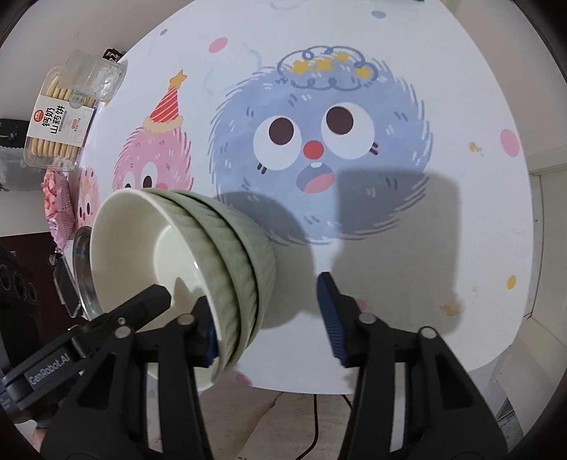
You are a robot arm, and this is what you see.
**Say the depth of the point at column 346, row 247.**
Approximately 14.6cm

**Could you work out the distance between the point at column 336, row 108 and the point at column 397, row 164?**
Approximately 6.0cm

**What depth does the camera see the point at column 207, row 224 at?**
Approximately 9.2cm

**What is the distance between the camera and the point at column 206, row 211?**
Approximately 10.1cm

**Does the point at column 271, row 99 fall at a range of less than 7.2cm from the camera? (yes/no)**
No

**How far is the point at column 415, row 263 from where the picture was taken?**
Approximately 12.9cm

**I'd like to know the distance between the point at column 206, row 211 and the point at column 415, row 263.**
Approximately 14.0cm

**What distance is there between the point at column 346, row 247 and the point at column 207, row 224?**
Approximately 9.8cm

